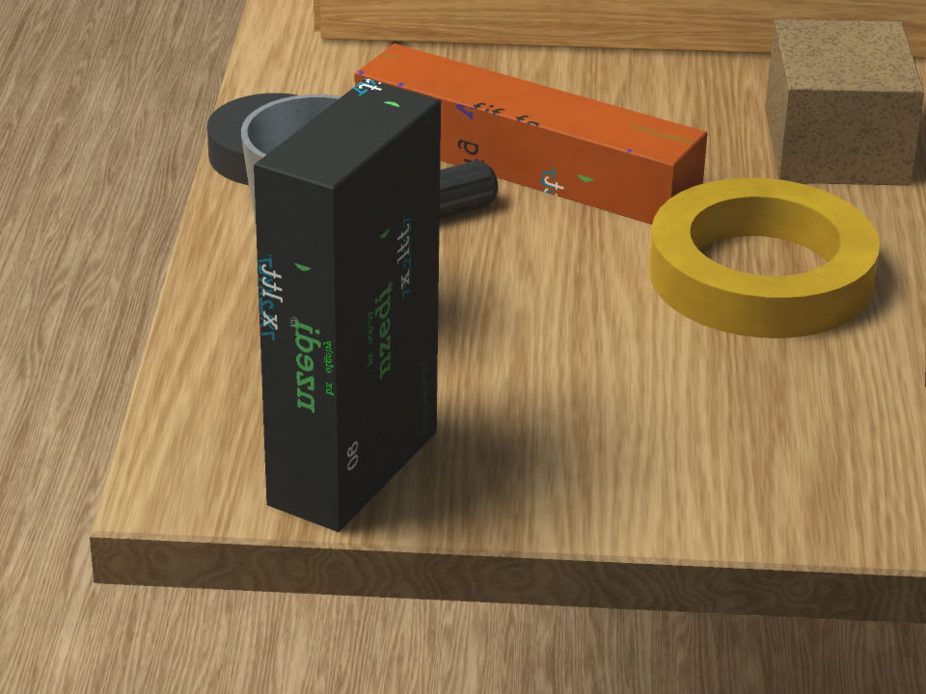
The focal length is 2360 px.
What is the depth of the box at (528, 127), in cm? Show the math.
Physical span: about 5.7 cm
Endpoints: (513, 183), (541, 84)
Span in the image = sqrt((541 - 513)^2 + (183 - 84)^2) = 103 px
Depth = focal length * physical span / span in the image = 2360 * 5.7 / 103 = 130.6 cm
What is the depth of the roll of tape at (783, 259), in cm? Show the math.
Physical span: about 11.2 cm
Endpoints: (650, 245), (875, 270)
Span in the image = sqrt((875 - 650)^2 + (270 - 245)^2) = 226 px
Depth = focal length * physical span / span in the image = 2360 * 11.2 / 226 = 117.0 cm
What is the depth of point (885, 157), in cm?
127.3
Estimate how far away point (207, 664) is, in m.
1.95
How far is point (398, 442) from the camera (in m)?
1.06
